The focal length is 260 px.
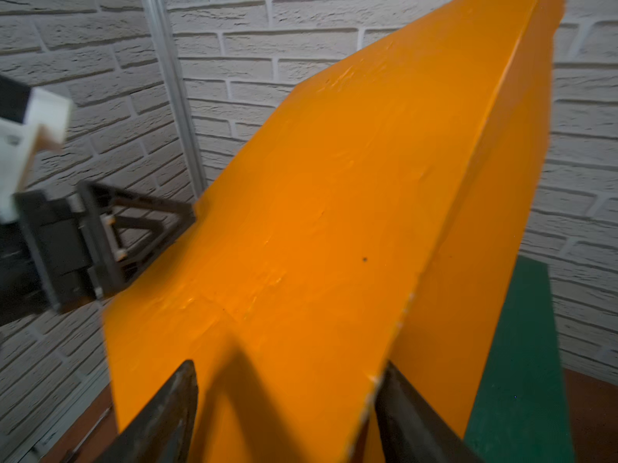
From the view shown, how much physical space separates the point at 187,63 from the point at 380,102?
66.2 centimetres

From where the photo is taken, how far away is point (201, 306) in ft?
0.452

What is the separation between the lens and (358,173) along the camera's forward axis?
12.8cm

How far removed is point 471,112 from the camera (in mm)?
109

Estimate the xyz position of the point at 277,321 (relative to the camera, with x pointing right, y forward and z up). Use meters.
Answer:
(-0.013, 0.103, -0.033)

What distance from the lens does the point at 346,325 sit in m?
0.087

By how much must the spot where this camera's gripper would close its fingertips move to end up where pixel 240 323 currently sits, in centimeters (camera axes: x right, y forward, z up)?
(-2.4, 1.8, 1.2)

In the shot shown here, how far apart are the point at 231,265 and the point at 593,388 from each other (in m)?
0.898

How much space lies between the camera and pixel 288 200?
15.2 centimetres

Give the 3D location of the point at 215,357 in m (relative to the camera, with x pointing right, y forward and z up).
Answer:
(-0.040, 0.109, -0.050)

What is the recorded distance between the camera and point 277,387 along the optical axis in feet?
0.285

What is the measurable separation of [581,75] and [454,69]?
433 mm

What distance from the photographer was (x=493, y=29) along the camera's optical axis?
136 mm

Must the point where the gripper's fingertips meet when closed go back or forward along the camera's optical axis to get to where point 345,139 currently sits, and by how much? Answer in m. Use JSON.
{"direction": "forward", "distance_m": 0.061}

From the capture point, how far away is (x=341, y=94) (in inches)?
8.23

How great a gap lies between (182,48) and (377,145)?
27.46 inches

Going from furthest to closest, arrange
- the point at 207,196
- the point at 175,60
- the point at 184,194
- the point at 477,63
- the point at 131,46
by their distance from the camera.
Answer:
1. the point at 184,194
2. the point at 175,60
3. the point at 131,46
4. the point at 207,196
5. the point at 477,63

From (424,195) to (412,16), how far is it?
45.4 centimetres

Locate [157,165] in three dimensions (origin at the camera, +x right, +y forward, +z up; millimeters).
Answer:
(-410, 672, 167)

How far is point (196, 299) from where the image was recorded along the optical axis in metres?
0.145

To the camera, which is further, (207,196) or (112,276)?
(207,196)

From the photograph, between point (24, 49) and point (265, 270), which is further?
point (24, 49)

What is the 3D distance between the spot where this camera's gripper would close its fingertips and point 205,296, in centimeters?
7.1

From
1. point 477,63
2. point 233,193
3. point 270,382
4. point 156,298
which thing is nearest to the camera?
point 270,382

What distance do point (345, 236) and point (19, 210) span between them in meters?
0.175

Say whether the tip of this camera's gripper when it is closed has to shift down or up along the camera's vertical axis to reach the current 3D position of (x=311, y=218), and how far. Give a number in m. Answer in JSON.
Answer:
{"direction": "up", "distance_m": 0.056}

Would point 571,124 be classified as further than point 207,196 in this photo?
Yes
